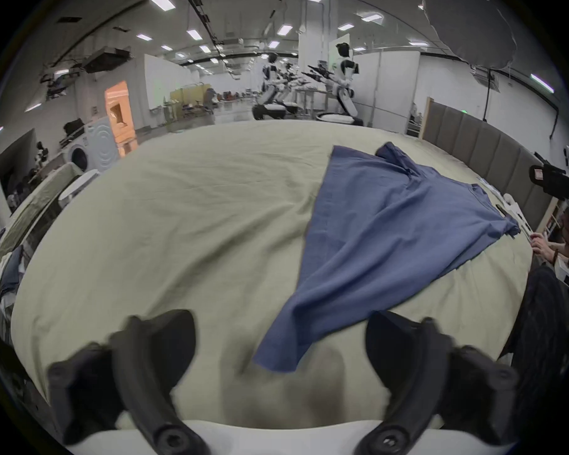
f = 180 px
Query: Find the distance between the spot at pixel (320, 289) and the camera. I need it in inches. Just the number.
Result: 5.5
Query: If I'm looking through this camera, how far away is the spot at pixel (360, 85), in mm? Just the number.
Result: 2846
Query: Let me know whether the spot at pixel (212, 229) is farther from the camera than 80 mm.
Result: Yes.
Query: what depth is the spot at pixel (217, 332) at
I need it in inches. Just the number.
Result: 4.6
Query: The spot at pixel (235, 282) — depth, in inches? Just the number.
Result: 6.0
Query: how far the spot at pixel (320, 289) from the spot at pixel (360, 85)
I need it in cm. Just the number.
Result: 451.1
